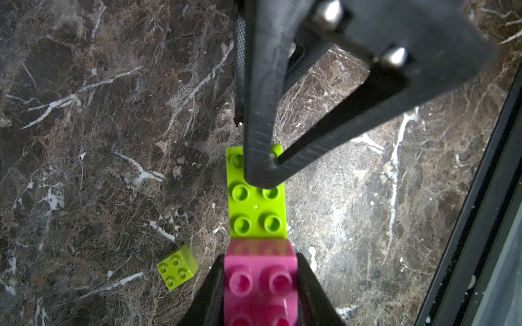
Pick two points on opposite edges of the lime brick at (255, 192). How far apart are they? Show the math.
Physical span ~ 3.0 cm
Edge pixels: (228, 194), (284, 191)
Apparent span = sqrt((284 - 228)**2 + (194 - 191)**2) = 56 px
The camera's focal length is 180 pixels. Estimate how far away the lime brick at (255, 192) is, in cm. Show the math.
Depth = focal length * physical span / apparent span = 180 * 3.0 / 56 = 9.6 cm
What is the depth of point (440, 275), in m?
0.22
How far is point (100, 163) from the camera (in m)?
0.23
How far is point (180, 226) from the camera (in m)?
0.23
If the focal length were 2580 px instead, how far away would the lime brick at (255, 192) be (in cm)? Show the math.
Depth = focal length * physical span / apparent span = 2580 * 3.0 / 56 = 138.2 cm
